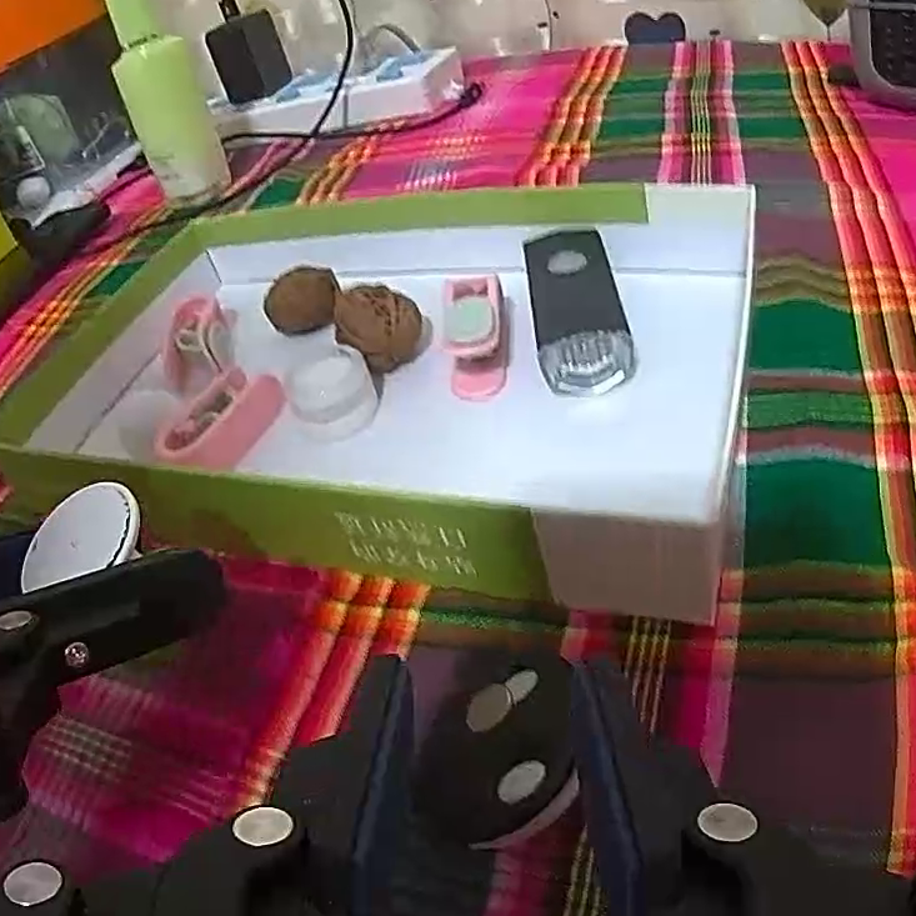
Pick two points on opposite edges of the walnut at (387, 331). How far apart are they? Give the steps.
Physical size ≈ 3.2 cm
Edges: (343, 291), (414, 355)
Size in the image = √((414 − 343)² + (355 − 291)²) = 96 px
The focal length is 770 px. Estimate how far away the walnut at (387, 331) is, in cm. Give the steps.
Depth = focal length × physical size / size in the image = 770 × 3.2 / 96 = 25.7 cm
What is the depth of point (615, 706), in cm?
10.2
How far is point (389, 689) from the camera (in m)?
0.109
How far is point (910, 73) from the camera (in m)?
0.319
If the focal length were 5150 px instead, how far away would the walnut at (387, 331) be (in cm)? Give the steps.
Depth = focal length × physical size / size in the image = 5150 × 3.2 / 96 = 171.7 cm
